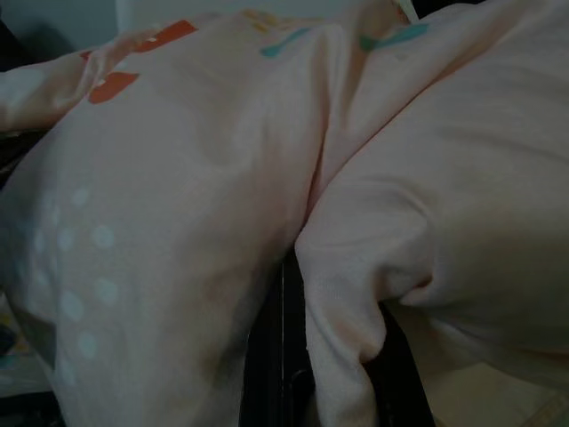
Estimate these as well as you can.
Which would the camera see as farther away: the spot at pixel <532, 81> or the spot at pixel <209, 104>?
the spot at pixel <209, 104>
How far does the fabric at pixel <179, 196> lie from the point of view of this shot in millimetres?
84 millimeters
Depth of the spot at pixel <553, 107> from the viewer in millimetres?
67 millimeters
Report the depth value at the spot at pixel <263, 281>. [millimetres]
87 millimeters
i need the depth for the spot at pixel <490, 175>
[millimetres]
62 millimeters
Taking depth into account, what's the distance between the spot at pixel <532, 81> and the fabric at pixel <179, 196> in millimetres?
80 millimeters
